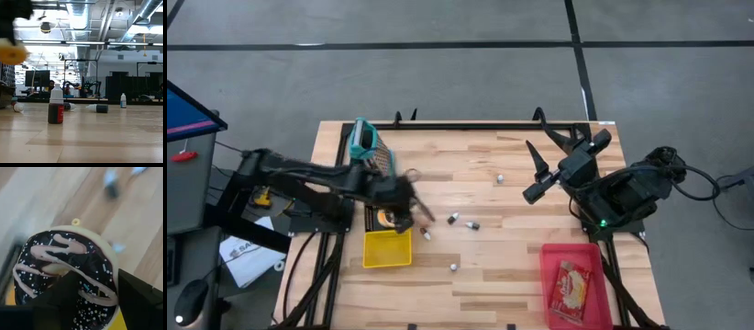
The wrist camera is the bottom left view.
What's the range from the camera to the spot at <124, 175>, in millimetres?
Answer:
276 mm
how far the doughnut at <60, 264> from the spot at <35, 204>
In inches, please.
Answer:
7.1 in
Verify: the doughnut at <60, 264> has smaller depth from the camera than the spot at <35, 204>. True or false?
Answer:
True
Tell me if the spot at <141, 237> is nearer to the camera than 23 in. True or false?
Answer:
True
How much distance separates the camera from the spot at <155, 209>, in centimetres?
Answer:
28.3 cm
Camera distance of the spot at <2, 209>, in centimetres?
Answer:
24.0 cm
